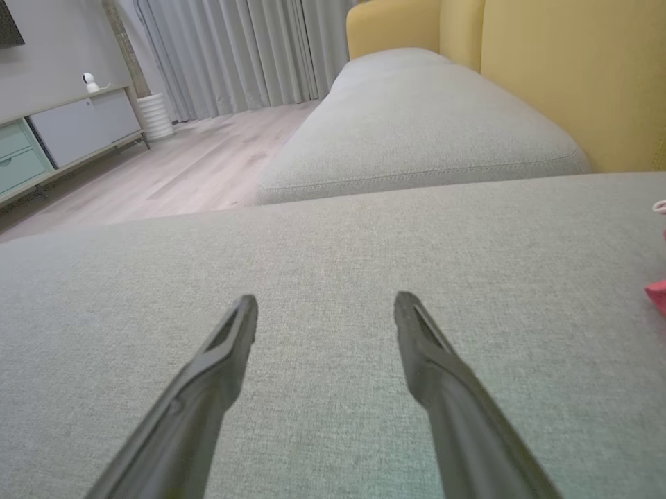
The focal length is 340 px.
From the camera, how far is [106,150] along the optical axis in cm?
239.8

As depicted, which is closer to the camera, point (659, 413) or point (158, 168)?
point (659, 413)

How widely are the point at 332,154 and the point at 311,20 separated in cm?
315.8

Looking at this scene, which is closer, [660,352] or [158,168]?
[660,352]

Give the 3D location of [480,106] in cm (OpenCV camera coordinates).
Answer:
(28.6, -27.8, 69.2)

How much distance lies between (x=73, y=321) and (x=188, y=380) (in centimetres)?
25.7

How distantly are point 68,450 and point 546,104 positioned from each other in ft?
3.048

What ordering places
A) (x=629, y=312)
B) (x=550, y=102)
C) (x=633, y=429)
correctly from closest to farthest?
(x=633, y=429)
(x=629, y=312)
(x=550, y=102)

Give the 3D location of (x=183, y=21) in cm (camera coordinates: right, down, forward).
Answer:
(-141.3, -215.4, 328.9)

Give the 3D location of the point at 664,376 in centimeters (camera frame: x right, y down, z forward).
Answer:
(15.4, 5.9, 15.3)

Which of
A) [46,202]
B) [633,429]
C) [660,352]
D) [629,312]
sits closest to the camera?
[633,429]

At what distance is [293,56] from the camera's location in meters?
3.334

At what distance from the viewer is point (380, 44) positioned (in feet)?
8.147

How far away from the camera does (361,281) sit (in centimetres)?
24.0

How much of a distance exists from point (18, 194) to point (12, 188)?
0.129 meters

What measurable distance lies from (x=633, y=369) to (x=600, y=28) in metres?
0.618

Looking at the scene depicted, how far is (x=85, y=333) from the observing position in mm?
241

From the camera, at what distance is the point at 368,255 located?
268 millimetres

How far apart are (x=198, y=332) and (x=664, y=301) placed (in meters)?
0.271

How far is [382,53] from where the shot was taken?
85.92 inches

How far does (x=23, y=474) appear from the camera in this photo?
0.158 metres

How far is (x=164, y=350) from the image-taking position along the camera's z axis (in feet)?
0.697

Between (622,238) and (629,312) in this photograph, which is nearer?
(629,312)
